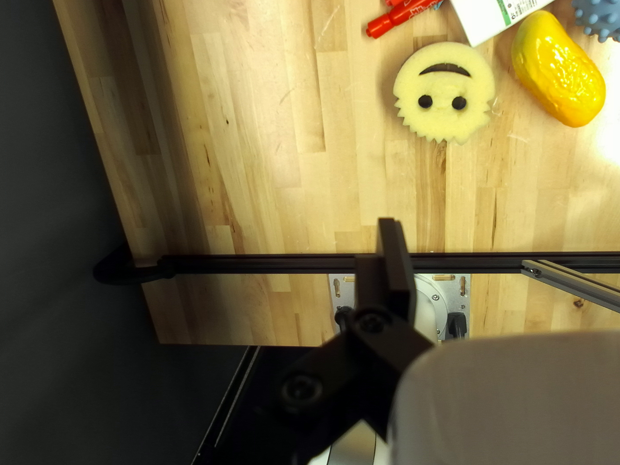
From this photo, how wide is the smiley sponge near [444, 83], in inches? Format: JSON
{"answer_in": 3.8}

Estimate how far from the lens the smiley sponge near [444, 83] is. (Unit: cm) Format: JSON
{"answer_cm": 46.6}

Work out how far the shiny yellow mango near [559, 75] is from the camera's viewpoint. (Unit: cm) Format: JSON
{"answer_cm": 43.6}

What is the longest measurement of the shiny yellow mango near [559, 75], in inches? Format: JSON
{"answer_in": 4.5}

